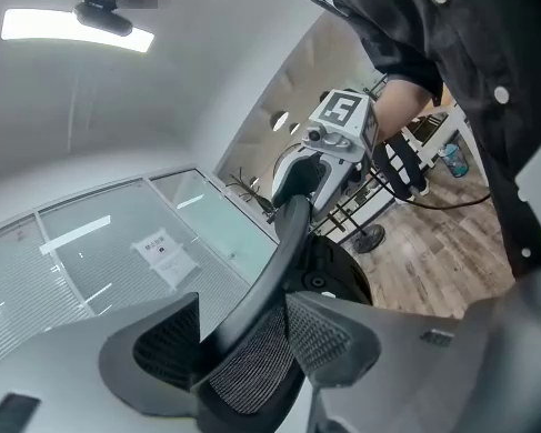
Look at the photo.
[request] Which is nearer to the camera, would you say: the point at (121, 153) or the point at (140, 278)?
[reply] the point at (140, 278)
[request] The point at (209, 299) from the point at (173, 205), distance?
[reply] 1.01 metres
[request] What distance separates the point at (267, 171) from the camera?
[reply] 6.94 metres
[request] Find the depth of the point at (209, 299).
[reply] 1.22 metres
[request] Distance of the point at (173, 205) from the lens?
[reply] 1.56 metres
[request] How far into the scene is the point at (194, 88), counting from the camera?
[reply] 2.08 metres
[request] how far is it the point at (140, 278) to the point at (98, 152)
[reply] 1.54 metres
